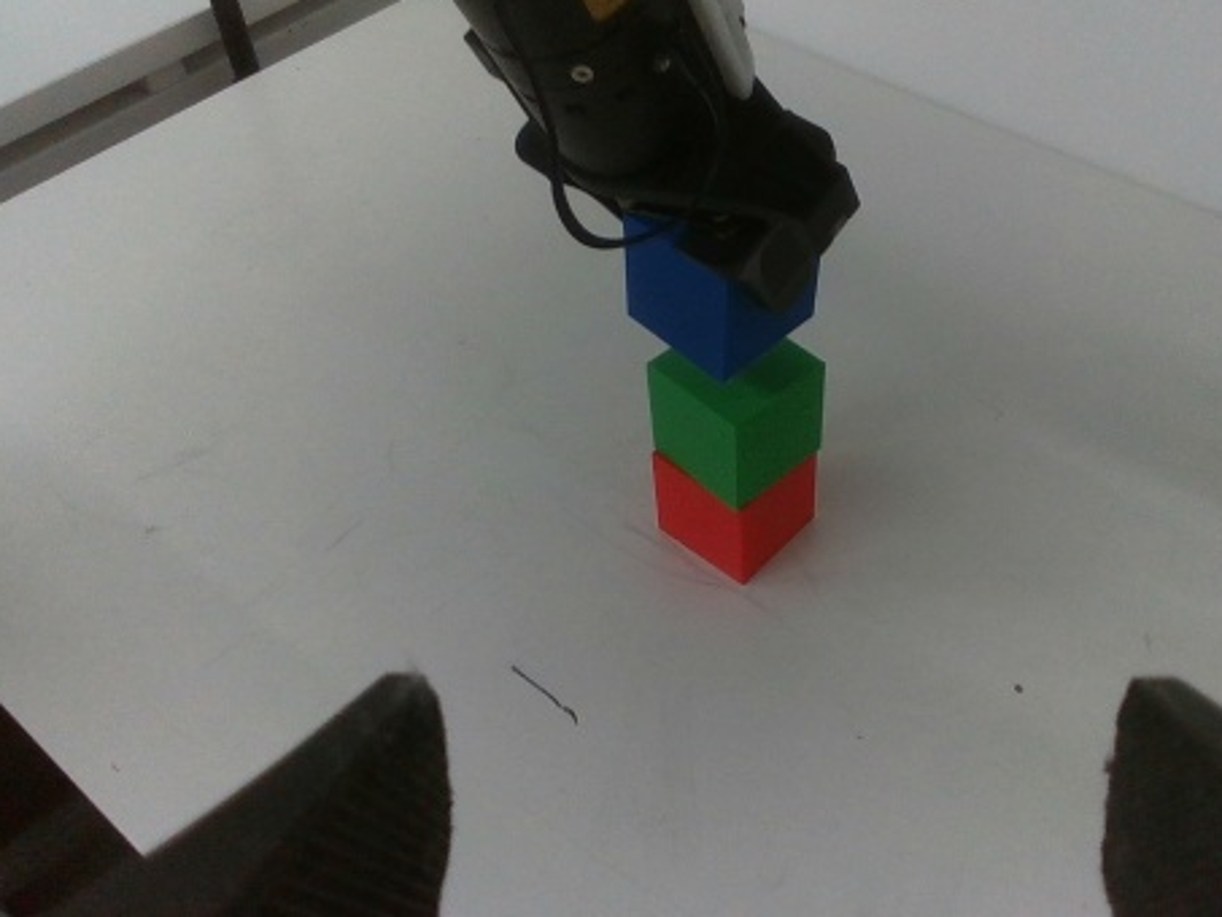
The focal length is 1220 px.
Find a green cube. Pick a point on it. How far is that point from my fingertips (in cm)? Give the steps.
Where the fingertips would meet: pixel (774, 766), depth ≈ 11.9 cm
Green cube: pixel (737, 427), depth ≈ 44.9 cm
Forward = object depth - fingertip depth = 44.9 - 11.9 = 33.0 cm
Right of the fingertips ≈ 0.7 cm
Down from the fingertips ≈ -3.6 cm
Total distance = sqrt(forward^2 + right^2 + down^2) = sqrt(33.0^2 + 0.7^2 + (-3.6)^2) = 33.2 cm
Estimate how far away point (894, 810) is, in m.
0.45
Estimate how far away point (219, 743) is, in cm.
47.4
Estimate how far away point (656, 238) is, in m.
0.40
